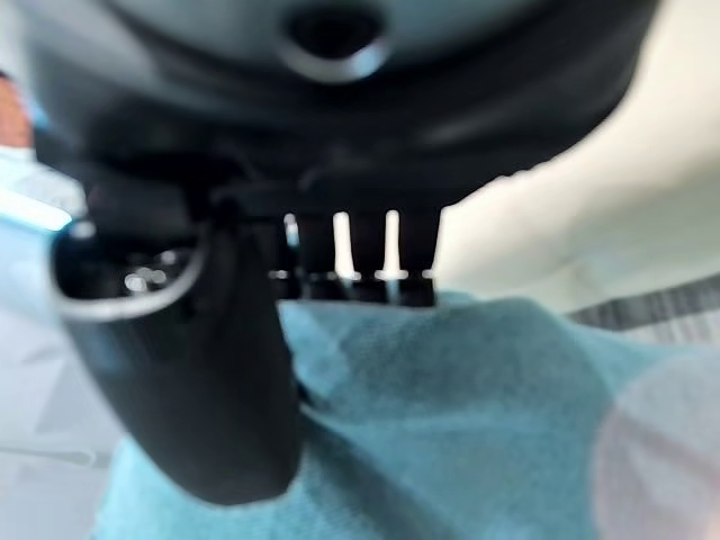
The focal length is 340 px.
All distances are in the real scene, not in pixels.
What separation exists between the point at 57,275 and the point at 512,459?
0.126 meters

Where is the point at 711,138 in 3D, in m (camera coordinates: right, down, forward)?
(0.343, -0.139, 0.325)

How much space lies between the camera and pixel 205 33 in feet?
0.138

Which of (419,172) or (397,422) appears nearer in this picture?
(419,172)

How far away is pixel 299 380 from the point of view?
3.77 inches

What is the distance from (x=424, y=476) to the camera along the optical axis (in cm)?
10.4

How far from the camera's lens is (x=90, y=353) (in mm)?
60

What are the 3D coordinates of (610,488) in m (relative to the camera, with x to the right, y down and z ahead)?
(0.077, 0.064, 0.104)

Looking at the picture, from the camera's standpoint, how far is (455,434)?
106mm

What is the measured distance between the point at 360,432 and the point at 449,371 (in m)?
0.033

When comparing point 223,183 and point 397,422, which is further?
point 397,422

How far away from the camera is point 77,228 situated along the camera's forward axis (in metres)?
0.064

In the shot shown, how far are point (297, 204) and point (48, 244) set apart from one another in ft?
0.154

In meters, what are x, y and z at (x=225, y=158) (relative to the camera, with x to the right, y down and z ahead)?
(-0.022, -0.020, 0.056)

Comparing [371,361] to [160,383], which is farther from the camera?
[371,361]

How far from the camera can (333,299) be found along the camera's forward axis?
0.363 feet

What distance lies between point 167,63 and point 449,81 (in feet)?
0.126

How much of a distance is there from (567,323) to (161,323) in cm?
11.8

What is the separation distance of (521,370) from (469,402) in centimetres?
2.0

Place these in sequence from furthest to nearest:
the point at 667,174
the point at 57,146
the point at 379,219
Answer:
the point at 667,174
the point at 379,219
the point at 57,146

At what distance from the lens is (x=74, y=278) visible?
0.060 meters

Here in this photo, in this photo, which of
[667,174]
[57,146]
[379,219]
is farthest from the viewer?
[667,174]

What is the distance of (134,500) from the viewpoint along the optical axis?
101 mm
